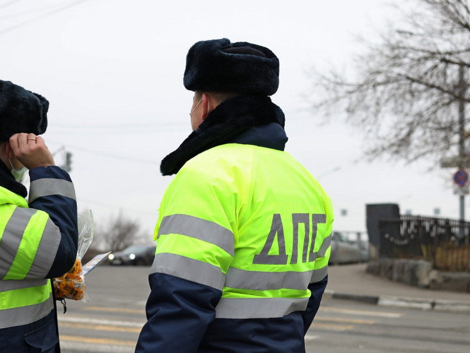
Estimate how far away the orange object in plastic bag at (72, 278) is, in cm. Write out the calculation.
Opposite edges: (77, 258), (76, 300)
Physical size ≈ 16.8 cm
Size in pixels = √((77 - 76)² + (300 - 258)²) = 42 px
Focal length ≈ 670 px
Depth = focal length · physical size / size in pixels = 670 · 16.8 / 42 = 268.0 cm
